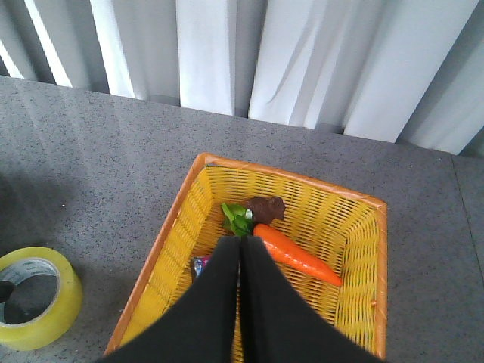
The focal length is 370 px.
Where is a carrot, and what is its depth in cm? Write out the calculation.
Location: (283, 249)
Opposite edges: (253, 229), (334, 285)
Apparent size = √((334 − 253)² + (285 − 229)²) = 98 px
Physical size ≈ 13.2 cm
Distance from the camera = focal length × physical size ÷ apparent size = 370 × 13.2 ÷ 98 = 49.8 cm
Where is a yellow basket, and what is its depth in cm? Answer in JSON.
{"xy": [336, 222], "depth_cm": 55.6}
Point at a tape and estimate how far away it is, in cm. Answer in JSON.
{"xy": [23, 264], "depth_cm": 46.1}
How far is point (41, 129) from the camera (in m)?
0.64
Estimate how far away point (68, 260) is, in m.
0.51
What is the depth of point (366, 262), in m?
0.49
